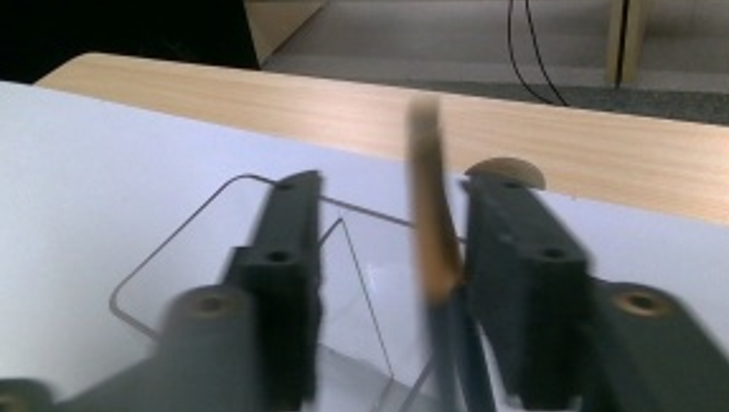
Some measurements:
From where the camera is, is the surface at (519, 36) the more distant one compared to the surface at (229, 316)? Answer yes or no.
Answer: yes
From where the camera is, is the surface at (323, 62) the more distant one compared to the surface at (483, 136)? Answer yes or no.
Answer: yes
From where the camera is, is the surface at (82, 166) the more distant one compared to the surface at (402, 400)? Answer yes or no.
Answer: yes
What distance is the surface at (247, 181) from the camera at? Measure in cm. Round it.
Answer: 35 centimetres
